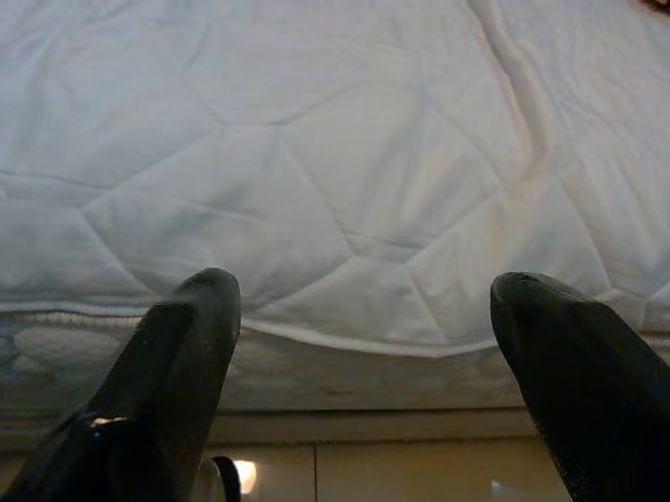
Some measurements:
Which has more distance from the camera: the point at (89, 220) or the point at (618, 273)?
The point at (618, 273)

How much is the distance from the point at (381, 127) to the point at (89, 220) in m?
0.178 m

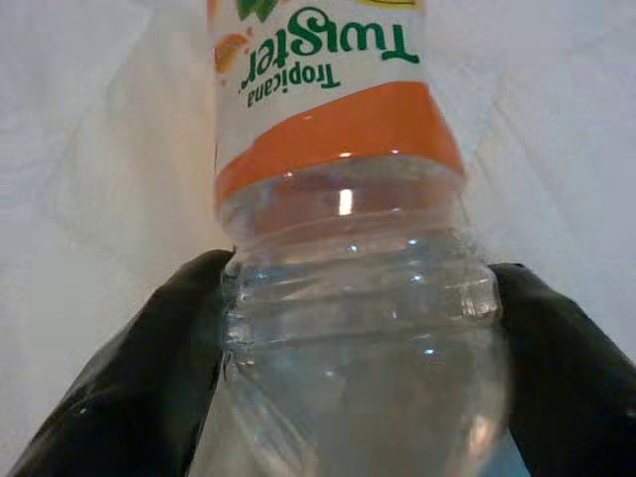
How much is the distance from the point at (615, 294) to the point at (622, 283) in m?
0.003 m

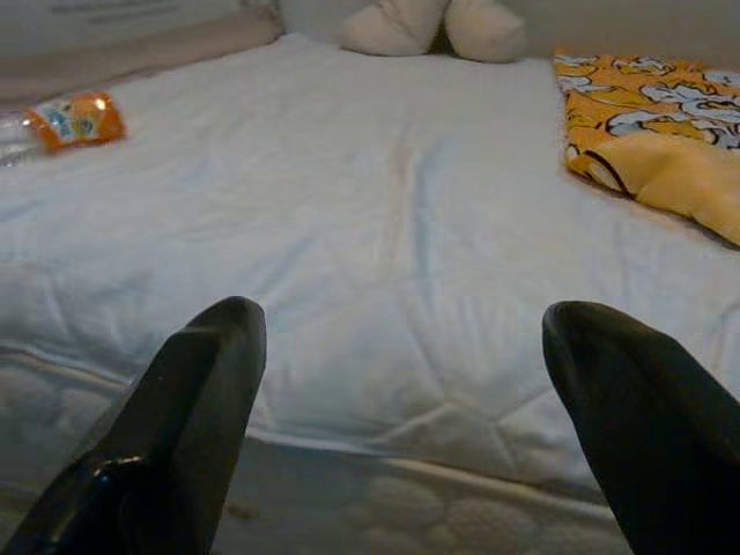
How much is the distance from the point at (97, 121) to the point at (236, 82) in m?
0.365 m

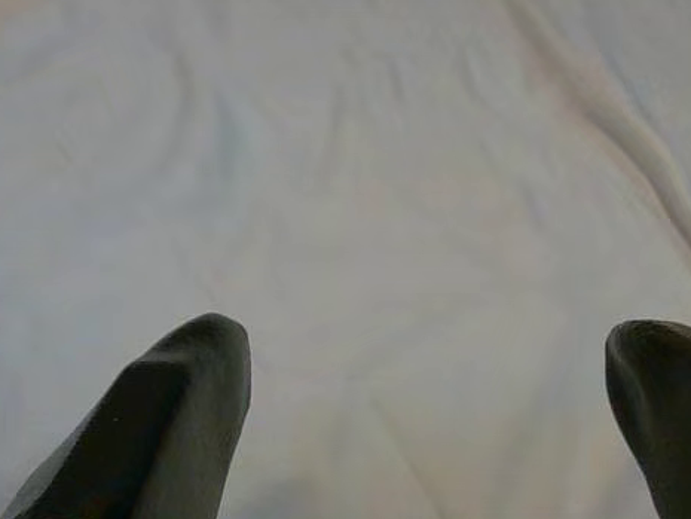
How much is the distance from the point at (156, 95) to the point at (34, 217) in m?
0.097 m

